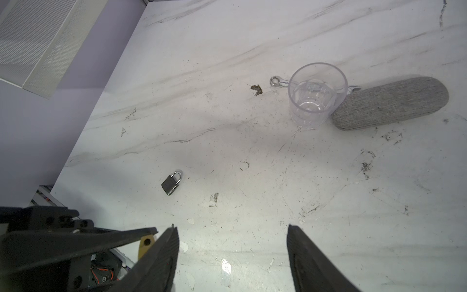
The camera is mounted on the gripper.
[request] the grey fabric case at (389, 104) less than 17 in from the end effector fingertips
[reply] yes
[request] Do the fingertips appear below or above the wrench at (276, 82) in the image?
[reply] In the image, the fingertips are below the wrench at (276, 82).
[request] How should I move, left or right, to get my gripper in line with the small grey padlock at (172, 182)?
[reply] To bring the tool in line with the small grey padlock at (172, 182), nudge it left.
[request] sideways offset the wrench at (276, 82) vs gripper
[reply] To line the gripper up with the wrench at (276, 82), it needs to move 10.9 cm to the right.
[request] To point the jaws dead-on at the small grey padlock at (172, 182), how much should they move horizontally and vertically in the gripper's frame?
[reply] The sideways and vertical offset from the gripper's axis to the small grey padlock at (172, 182) is 12.9 cm to the left and 15.7 cm down.
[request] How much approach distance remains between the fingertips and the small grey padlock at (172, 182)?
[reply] The remaining forward travel before the fingers are even with the small grey padlock at (172, 182) is 23.3 cm.
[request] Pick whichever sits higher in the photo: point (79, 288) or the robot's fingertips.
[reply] The robot's fingertips are higher in the photo.
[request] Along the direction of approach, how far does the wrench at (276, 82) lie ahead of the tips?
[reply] The remaining forward travel before the fingers are even with the wrench at (276, 82) is 32.7 cm.
